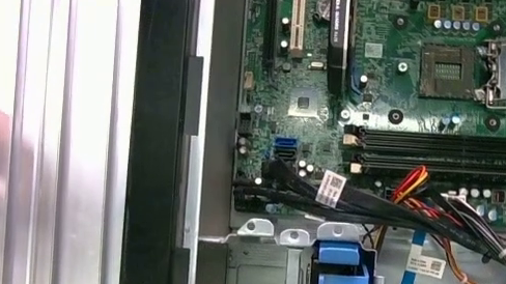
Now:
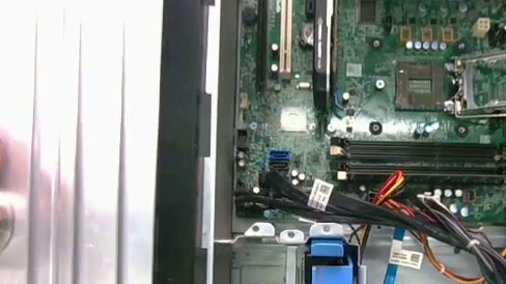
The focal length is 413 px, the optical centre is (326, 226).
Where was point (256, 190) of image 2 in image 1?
[258, 181]
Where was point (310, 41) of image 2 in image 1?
[326, 16]
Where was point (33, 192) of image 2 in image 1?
[13, 171]
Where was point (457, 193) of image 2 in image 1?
[485, 193]
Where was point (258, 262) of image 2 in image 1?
[257, 262]
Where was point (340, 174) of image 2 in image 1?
[354, 167]
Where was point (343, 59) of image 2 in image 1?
[362, 38]
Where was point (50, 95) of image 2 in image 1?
[35, 68]
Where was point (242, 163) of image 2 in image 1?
[243, 150]
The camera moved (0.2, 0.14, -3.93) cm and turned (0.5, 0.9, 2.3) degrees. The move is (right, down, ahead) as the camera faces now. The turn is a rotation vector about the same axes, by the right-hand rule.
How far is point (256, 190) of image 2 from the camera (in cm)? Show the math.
In image 1: (258, 181)
Lens distortion: small
Without the rotation = (258, 181) rotated by (-0.5, -0.9, -2.3) degrees = (250, 187)
Shift in x = 250 − 256 = -6 px, too small to triangulate
Depth ≈ 34.3 cm
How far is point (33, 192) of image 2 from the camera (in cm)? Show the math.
In image 1: (13, 171)
Lens distortion: small
Without the rotation = (13, 171) rotated by (-0.5, -0.9, -2.3) degrees = (1, 187)
Shift in x = 1 − 33 = -32 px
Pixels from centre = 1 − 326 = -325 px
Depth = (focal length × move right − pixels from centre × move ahead) / shift = (413 × 0.2 − (-325) × (-3.93)) / (-32) = (82.6 − 1277.25) / (-32) = -1194.65 / (-32) = 37.3 cm
